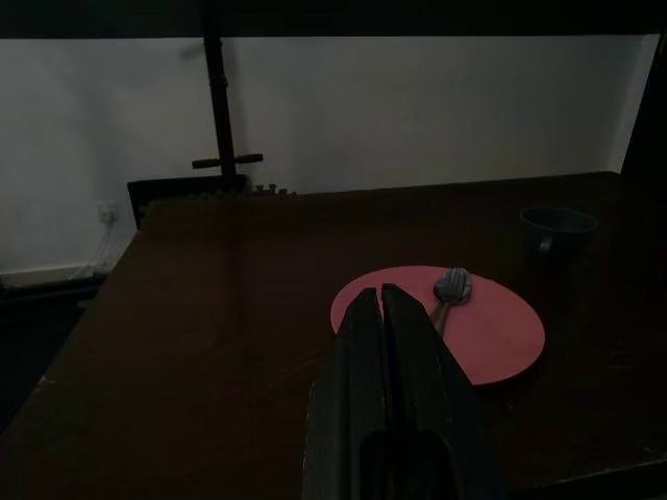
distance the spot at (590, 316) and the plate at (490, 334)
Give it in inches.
4.8 in
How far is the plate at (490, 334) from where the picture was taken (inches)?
15.6 in
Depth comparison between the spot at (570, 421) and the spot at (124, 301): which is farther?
the spot at (124, 301)
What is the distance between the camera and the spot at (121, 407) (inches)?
13.1 in
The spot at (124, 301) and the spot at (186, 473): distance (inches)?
10.0 in
